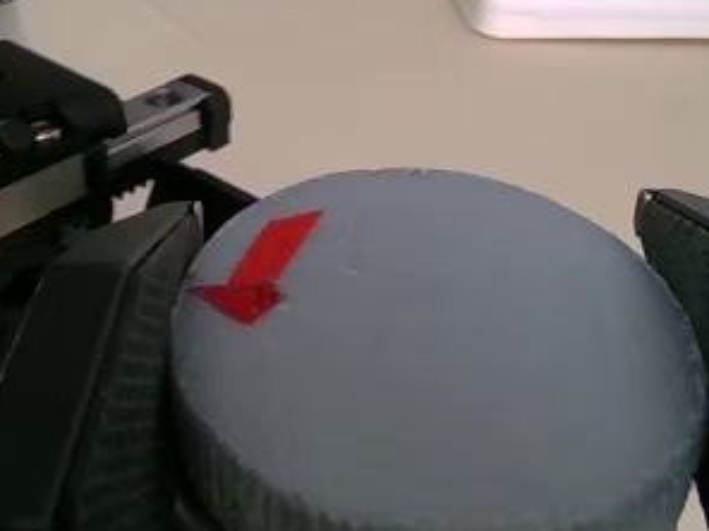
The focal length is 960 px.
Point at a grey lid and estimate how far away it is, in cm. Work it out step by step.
Position in the image: (429, 357)
Edges: (178, 394), (703, 394)
Span in pixels = 703 - 178 = 525 px
Real span: about 4.4 cm
Distance = focal length * real span / span in pixels = 960 * 4.4 / 525 = 8.0 cm
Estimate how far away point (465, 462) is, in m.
0.073
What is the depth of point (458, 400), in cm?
7.8
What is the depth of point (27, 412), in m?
0.066
